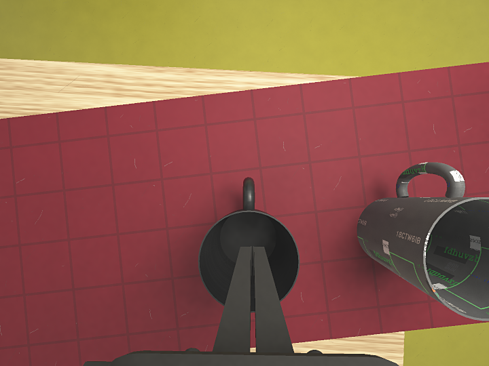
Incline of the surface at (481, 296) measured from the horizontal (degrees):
88
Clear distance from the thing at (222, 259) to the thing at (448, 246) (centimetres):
8
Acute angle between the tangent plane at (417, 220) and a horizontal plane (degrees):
88
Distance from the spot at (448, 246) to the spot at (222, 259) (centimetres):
22
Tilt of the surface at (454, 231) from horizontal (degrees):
87
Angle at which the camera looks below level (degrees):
89
